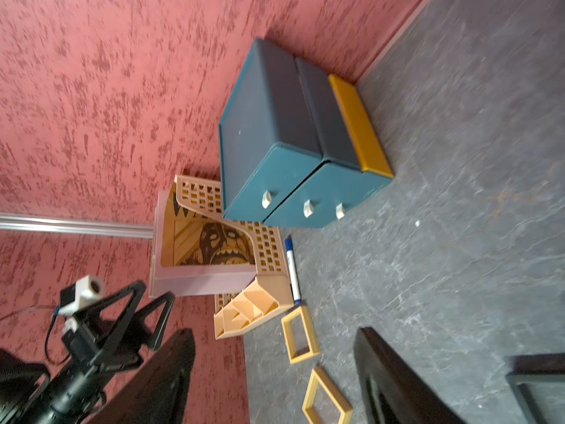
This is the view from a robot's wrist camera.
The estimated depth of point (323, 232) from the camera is 52 cm.
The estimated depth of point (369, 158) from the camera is 37 cm.
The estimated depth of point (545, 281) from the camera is 25 cm.
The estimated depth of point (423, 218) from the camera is 35 cm.
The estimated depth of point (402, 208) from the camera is 38 cm.
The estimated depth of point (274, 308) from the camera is 62 cm.
